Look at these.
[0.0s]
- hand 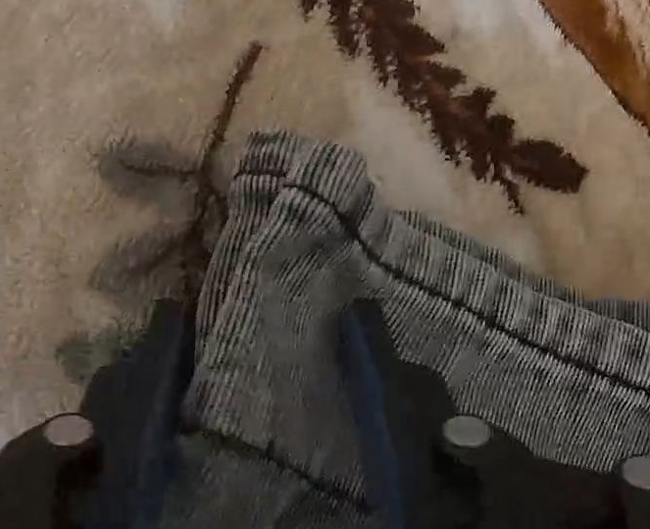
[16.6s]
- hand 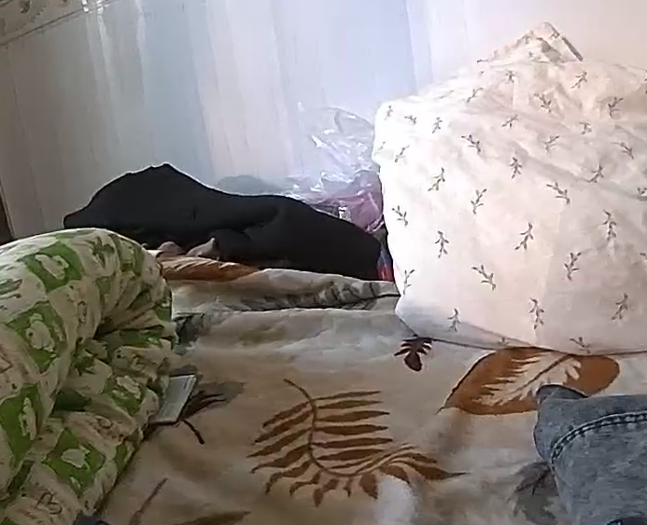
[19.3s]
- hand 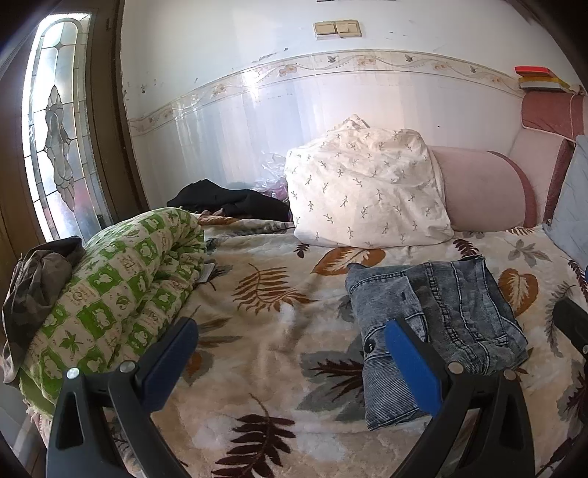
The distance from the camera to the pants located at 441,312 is 204 millimeters.
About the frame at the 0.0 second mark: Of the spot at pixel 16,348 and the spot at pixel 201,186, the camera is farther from the spot at pixel 201,186.
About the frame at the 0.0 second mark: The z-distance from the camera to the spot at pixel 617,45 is 209 millimeters.
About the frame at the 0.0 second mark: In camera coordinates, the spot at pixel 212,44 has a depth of 150 millimeters.
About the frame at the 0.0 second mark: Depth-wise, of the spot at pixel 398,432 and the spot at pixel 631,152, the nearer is the spot at pixel 398,432.
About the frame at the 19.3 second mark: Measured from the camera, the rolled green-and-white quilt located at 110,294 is 206 millimeters away.
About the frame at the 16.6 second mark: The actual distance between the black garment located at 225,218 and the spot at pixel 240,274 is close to 94 millimeters.
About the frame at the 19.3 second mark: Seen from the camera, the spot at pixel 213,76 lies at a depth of 688 millimeters.
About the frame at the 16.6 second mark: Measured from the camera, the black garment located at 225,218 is 655 millimeters away.
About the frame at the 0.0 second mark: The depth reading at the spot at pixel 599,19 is 210 millimeters.
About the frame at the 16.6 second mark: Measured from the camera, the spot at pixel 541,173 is 494 millimeters away.
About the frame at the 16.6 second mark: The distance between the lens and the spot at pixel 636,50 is 721 millimeters.
